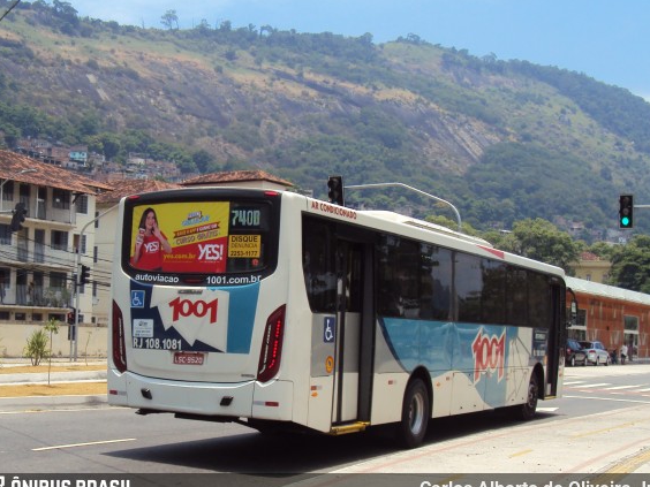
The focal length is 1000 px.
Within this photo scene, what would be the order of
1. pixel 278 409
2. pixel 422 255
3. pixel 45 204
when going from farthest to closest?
1. pixel 45 204
2. pixel 422 255
3. pixel 278 409

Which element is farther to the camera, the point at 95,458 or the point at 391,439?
the point at 391,439

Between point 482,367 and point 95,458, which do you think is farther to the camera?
point 482,367

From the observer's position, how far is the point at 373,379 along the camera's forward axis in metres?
13.6

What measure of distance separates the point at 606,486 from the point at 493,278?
7.41 m

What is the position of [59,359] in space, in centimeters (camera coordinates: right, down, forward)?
(-1471, 644, 5574)

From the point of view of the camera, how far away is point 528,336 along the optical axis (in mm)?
20363

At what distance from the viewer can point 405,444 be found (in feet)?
48.4

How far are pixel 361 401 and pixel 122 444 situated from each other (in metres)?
3.44

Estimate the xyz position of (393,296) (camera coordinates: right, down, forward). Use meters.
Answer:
(0.98, 0.75, 14.30)

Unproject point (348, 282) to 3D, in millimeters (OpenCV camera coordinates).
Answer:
(314, 521, 13356)

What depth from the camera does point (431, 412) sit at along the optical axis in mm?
15644

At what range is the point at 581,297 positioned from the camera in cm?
7635

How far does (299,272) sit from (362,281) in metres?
1.83

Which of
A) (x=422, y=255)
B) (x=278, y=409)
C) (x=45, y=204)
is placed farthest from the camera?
(x=45, y=204)

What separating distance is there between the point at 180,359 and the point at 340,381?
2119 millimetres

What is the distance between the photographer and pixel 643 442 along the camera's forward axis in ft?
54.8

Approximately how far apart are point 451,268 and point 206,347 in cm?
567

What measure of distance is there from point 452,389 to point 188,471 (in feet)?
19.0

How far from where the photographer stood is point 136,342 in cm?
1261

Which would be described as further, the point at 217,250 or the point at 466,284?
the point at 466,284

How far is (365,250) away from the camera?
1378cm

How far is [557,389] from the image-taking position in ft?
74.5
